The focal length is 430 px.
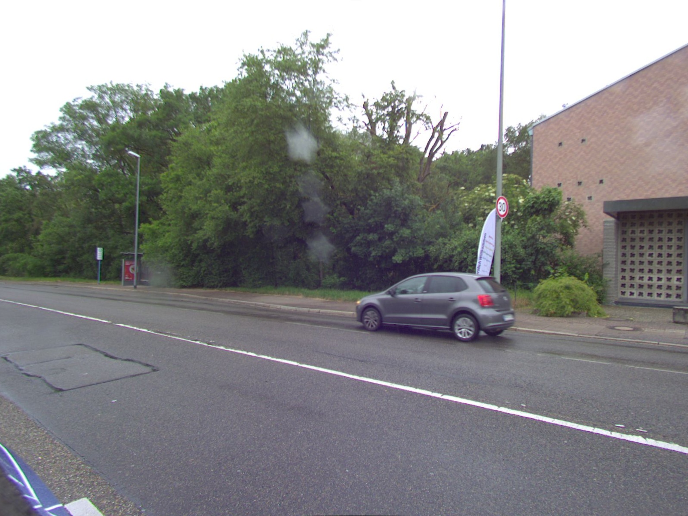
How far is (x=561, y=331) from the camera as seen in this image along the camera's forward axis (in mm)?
10485

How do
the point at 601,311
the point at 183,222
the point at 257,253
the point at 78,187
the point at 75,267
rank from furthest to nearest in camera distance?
the point at 75,267, the point at 78,187, the point at 183,222, the point at 257,253, the point at 601,311

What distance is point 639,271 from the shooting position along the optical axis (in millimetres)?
16647

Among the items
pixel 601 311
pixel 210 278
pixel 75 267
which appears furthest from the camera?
pixel 75 267

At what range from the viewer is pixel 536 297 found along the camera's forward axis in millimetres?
8292

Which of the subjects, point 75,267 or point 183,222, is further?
point 75,267

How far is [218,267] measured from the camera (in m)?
30.2

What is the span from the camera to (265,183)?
1943 centimetres

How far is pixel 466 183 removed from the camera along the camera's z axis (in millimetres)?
58379

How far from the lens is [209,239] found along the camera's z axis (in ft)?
96.1

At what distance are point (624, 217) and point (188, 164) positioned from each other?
26548 mm

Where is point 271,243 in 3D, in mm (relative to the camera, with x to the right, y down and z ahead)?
(-4313, -855, 25917)

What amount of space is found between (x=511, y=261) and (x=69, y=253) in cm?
4813

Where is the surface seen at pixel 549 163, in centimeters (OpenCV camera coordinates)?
(1086, -485, 2226)

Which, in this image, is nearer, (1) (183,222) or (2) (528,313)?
(2) (528,313)

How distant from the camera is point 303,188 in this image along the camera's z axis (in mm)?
20518

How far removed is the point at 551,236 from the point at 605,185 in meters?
6.36

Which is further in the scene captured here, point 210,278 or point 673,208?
point 210,278

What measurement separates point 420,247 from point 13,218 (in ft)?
191

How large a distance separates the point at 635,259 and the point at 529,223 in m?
4.30

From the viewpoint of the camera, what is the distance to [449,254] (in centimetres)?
1857

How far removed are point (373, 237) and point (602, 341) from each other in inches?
458

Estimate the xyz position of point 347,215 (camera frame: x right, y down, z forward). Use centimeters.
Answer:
(20, -201, 2098)
